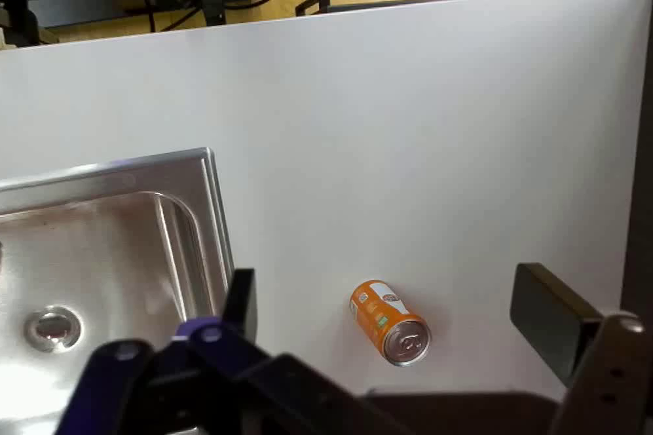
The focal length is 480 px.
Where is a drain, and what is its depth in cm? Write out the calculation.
Location: (52, 325)
Edge pixels: (29, 341), (77, 317)
Span in pixels = √((77 - 29)² + (341 - 317)²) = 54 px
Physical span ≈ 6.8 cm
Distance from the camera = focal length × physical span / span in pixels = 480 × 6.8 / 54 = 60.4 cm
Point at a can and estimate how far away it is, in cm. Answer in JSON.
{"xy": [396, 329], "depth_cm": 48.3}
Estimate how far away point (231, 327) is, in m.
0.118
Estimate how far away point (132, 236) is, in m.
0.606
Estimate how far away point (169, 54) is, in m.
0.457
